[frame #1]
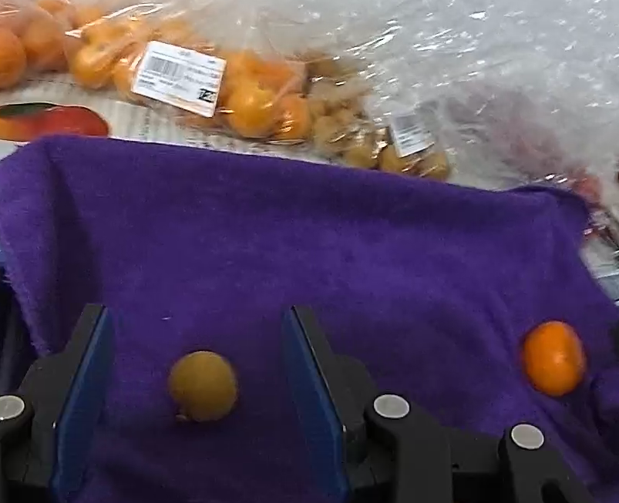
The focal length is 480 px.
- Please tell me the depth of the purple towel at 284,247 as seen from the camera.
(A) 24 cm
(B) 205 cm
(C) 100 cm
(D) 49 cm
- (A) 24 cm
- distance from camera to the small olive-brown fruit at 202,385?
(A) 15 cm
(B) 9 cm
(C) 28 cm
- (A) 15 cm
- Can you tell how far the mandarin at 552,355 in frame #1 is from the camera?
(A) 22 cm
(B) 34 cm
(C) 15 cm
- (A) 22 cm
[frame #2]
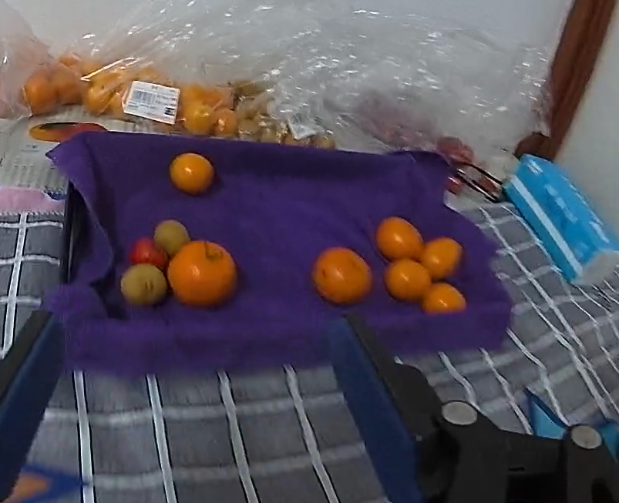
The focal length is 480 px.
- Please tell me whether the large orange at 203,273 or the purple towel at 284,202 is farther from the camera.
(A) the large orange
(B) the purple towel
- (B) the purple towel
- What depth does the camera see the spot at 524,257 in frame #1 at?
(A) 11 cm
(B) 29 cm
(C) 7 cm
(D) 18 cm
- (B) 29 cm
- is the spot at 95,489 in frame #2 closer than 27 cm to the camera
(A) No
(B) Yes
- (B) Yes
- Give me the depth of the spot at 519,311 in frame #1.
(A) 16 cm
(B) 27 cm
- (B) 27 cm
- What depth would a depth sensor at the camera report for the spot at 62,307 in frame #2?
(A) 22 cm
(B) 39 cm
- (A) 22 cm
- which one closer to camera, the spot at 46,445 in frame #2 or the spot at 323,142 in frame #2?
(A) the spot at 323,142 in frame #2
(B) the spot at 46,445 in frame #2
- (B) the spot at 46,445 in frame #2
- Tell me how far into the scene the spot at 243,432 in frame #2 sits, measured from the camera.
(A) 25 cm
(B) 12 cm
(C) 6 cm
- (A) 25 cm
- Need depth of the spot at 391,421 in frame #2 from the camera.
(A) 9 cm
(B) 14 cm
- (A) 9 cm
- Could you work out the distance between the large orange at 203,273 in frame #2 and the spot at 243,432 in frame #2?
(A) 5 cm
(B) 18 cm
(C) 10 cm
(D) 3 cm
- (C) 10 cm
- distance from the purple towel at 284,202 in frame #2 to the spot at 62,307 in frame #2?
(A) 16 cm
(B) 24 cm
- (B) 24 cm
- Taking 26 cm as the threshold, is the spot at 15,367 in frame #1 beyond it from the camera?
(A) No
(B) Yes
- (A) No
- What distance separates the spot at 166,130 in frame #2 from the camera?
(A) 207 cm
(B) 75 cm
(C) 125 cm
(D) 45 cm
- (D) 45 cm
